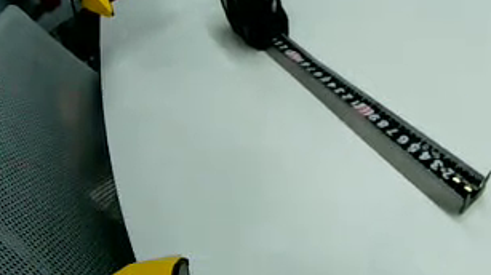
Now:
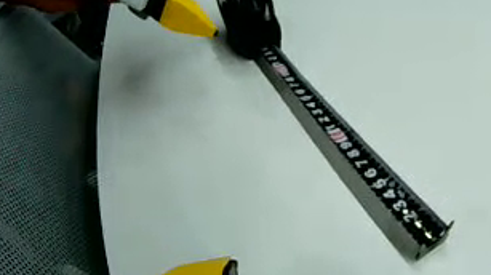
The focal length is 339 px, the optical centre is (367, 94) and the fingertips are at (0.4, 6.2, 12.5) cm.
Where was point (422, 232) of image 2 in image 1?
[462, 186]
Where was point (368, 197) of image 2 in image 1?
[403, 162]
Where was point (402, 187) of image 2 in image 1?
[436, 149]
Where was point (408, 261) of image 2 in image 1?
[451, 216]
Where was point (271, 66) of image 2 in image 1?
[283, 54]
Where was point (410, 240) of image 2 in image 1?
[450, 195]
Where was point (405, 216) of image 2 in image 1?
[443, 174]
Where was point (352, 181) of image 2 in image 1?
[385, 149]
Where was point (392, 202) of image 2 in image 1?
[428, 162]
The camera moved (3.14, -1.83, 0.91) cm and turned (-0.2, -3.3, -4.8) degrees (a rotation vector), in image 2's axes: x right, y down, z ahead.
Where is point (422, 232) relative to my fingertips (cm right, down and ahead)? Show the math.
Same point in image 1: (462, 186)
Lens distortion: significant, but it mostly cancels in the depth
Corrected for the turn = (462, 186) rotated by (0.2, 3.3, 4.8) degrees = (475, 195)
Shift in x = 475 - 422 = 53 px
Pixels from centre = 475 - 367 = 108 px
Depth = (focal length · move right - pixels from centre · move ahead) / shift = (339 · 3.14 - 108 · 0.91) / 53 = (1064.46 - 98.28) / 53 = 966.18 / 53 = 18.2 cm
Right of the camera ≈ 3.1 cm
Down from the camera ≈ 7.9 cm
Offset = (right, down, depth) - fingertips = (3.1, 7.9, 18.2) - (0.4, 6.2, 12.5) = (2.7, 1.7, 5.7) cm
Between the fingers? no
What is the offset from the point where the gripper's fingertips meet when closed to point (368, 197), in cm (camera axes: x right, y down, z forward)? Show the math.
Same point in image 1: (403, 162)
Lens distortion: small
Corrected for the turn = (403, 162) rotated by (0.2, 3.3, 4.8) degrees = (417, 165)
Shift in x = 417 - 368 = 49 px
Pixels from centre = 417 - 367 = 50 px
Depth = (focal length · move right - pixels from centre · move ahead) / shift = (339 · 3.14 - 50 · 0.91) / 49 = (1064.46 - 45.5) / 49 = 1018.96 / 49 = 20.8 cm
Right of the camera ≈ 0.1 cm
Down from the camera ≈ 6.6 cm
Offset = (right, down, depth) - fingertips = (0.1, 6.6, 20.8) - (0.4, 6.2, 12.5) = (-0.3, 0.4, 8.3) cm
Between the fingers? no
